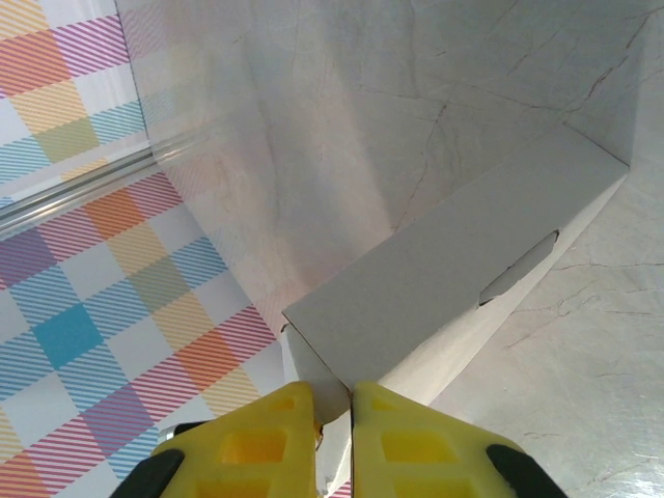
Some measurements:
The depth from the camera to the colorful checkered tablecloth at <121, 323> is 75.0 centimetres.
